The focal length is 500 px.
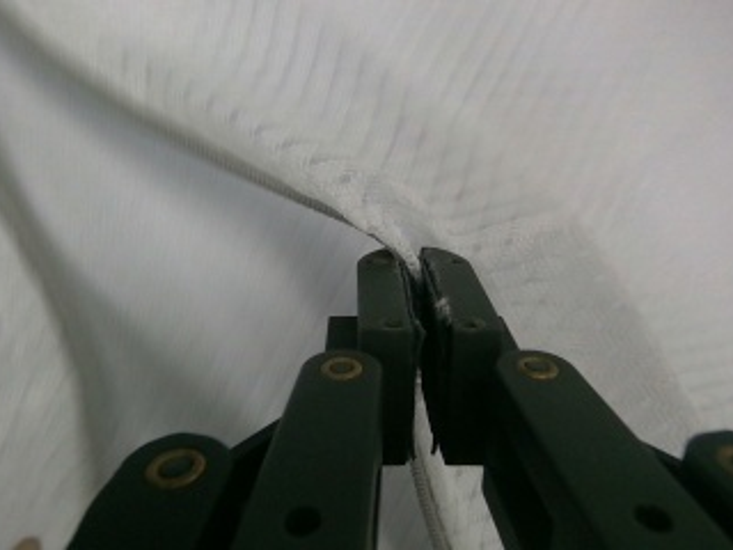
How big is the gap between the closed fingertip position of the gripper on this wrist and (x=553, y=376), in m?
0.05

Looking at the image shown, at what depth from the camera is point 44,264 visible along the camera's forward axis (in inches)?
3.99

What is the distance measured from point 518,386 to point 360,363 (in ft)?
0.07

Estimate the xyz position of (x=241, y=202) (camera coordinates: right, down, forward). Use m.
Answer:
(-0.028, -0.016, 0.114)

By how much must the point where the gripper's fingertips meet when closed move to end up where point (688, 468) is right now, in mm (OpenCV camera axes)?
(26, 14, -55)

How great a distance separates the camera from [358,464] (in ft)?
0.18

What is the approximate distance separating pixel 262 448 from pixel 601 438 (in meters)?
0.04

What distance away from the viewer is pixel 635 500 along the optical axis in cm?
4.9

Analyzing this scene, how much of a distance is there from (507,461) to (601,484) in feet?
0.06

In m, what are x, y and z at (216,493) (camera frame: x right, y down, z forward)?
(-0.016, 0.023, 0.053)

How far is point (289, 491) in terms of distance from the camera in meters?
0.05

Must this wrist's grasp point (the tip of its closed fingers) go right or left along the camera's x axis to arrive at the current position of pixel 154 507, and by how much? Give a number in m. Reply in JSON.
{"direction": "left", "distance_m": 0.034}

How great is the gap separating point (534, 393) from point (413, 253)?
0.04 meters

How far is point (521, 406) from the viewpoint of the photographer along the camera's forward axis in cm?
6.1

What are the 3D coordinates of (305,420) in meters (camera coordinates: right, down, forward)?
(-0.007, 0.018, 0.061)

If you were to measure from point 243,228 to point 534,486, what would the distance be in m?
0.08

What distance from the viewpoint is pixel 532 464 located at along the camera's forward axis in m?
0.06

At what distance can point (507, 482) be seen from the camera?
69 mm

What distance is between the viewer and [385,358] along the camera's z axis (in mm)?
77

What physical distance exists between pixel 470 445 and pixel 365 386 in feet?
0.08

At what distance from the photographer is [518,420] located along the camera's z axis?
0.200 ft
